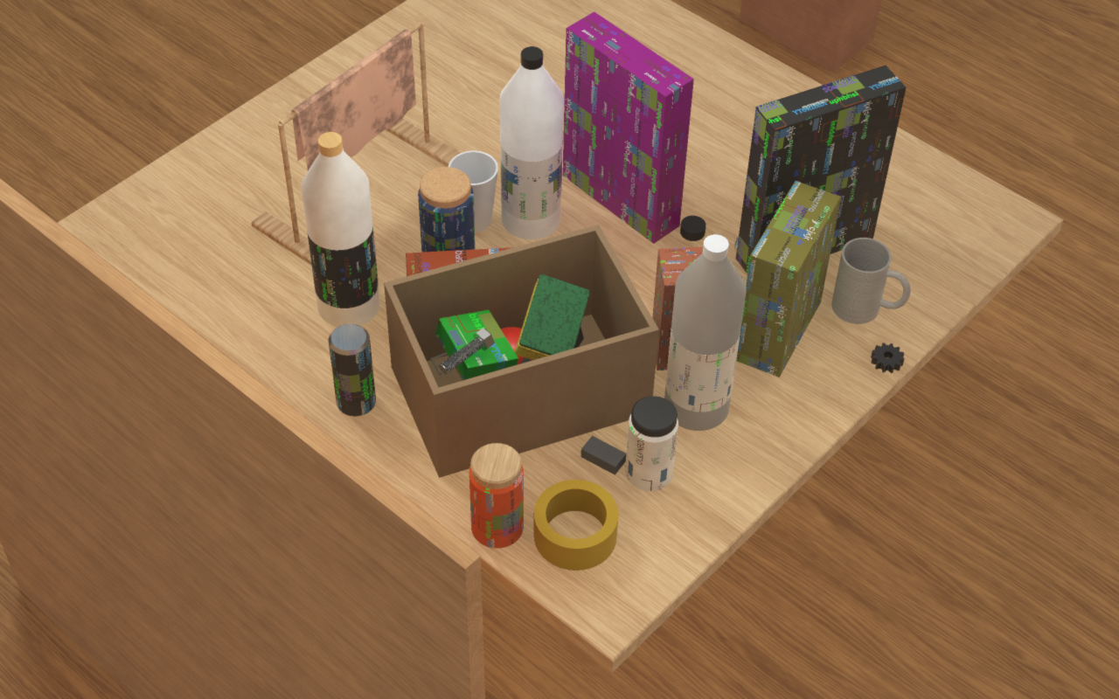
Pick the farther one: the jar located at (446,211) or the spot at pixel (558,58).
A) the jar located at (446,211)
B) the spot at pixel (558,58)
B
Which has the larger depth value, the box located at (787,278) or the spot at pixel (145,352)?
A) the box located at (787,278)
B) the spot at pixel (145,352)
A
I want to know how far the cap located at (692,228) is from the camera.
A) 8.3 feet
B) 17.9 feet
A
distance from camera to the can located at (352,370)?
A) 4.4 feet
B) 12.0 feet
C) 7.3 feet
C
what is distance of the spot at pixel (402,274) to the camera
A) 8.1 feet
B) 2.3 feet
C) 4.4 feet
A
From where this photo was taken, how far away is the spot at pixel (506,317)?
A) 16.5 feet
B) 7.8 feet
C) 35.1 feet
B
